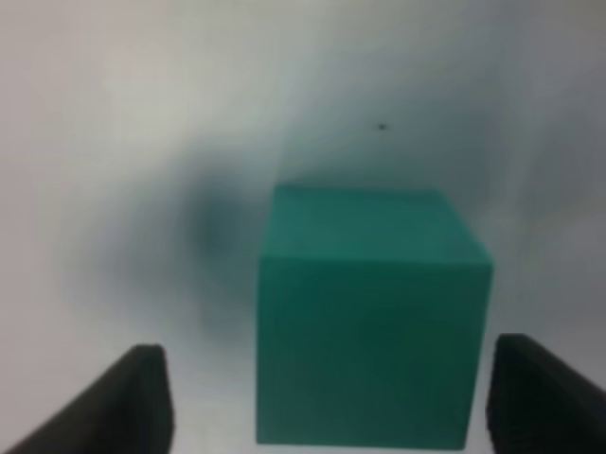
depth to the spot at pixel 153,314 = 14.1 centimetres
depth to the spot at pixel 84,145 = 12.7 centimetres
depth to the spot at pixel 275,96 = 12.3 centimetres
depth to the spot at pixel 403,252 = 10.1 centimetres
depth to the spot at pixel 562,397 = 9.1 centimetres
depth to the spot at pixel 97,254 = 13.6 centimetres
